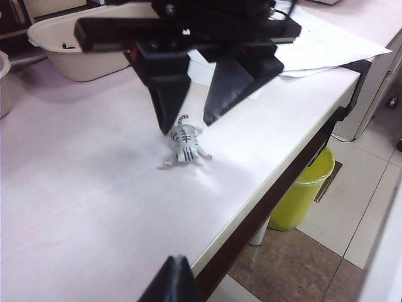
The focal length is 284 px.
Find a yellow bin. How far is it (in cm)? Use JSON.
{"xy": [308, 189], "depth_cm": 85.8}
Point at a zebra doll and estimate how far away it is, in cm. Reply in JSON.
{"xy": [186, 144], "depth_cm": 25.7}
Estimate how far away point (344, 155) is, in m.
1.338
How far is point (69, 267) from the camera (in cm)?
18.9
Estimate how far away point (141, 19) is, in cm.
16.7
